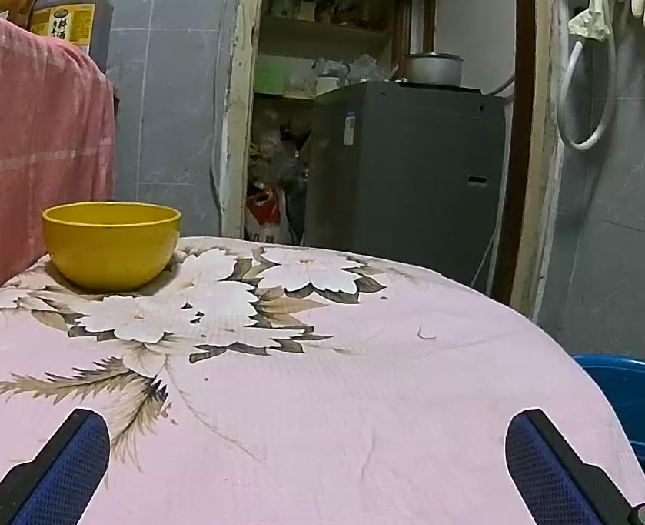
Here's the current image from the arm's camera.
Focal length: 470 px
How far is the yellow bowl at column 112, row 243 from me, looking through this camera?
Around 37.0 centimeters.
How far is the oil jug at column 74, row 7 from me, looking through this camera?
Around 59.0 centimeters.
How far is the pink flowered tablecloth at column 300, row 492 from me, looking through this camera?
Around 17.4 centimeters.
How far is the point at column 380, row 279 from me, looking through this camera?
Around 45.2 centimeters.
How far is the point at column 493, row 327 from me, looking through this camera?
Around 36.5 centimeters.
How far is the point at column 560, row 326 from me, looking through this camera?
Around 110.6 centimeters.
